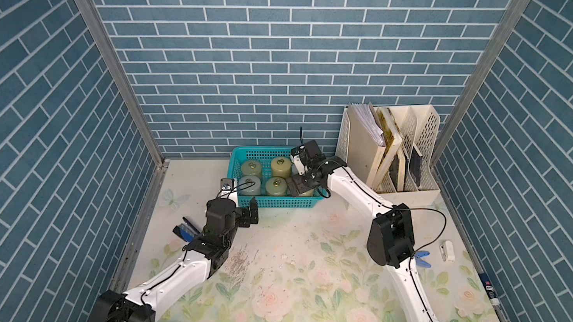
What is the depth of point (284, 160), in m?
1.106
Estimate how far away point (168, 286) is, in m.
0.501
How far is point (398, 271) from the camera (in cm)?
64.3
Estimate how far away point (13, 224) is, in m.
0.594
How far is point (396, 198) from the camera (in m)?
1.039
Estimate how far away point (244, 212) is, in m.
0.771
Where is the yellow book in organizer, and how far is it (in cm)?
(389, 139), 94.4 cm
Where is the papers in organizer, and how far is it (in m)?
(365, 113), 0.963 m
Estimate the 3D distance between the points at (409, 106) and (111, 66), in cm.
102.0
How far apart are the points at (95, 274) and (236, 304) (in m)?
0.432
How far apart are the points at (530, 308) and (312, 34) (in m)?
0.993
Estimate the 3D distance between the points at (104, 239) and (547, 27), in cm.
137.0
